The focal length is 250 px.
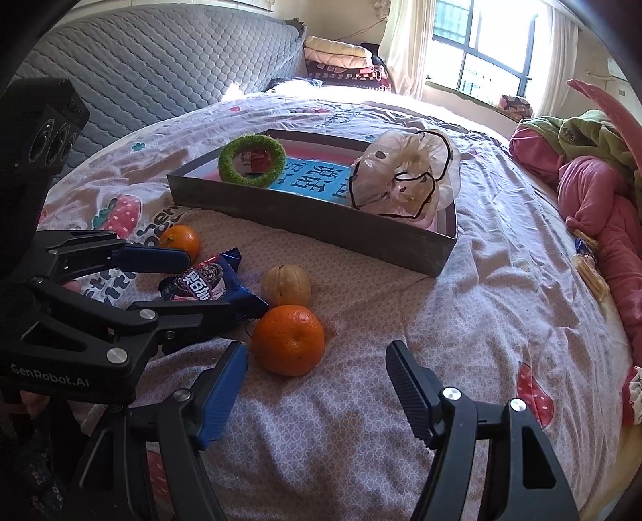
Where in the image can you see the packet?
[209, 287]

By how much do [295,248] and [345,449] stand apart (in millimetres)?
148

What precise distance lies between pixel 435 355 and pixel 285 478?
0.11m

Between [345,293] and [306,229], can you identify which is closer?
[345,293]

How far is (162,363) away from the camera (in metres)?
0.12

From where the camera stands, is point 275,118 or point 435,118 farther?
point 435,118

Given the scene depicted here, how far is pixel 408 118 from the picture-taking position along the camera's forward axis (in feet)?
1.93

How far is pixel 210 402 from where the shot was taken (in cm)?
7.2

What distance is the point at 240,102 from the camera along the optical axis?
635mm

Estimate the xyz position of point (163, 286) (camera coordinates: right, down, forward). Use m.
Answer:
(-0.108, 0.004, 0.147)

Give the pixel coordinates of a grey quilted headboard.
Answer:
(161, 68)

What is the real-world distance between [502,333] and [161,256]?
25.4cm

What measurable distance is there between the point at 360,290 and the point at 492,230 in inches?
8.17

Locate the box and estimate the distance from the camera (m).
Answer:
(321, 225), 0.195 m

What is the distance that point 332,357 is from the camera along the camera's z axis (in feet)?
0.45

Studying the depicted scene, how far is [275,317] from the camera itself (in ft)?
0.42

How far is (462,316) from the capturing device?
0.515 ft

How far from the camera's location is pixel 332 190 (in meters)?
0.26

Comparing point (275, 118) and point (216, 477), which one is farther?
point (275, 118)

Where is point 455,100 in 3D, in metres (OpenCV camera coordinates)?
(1.468, -1.937, 1.809)
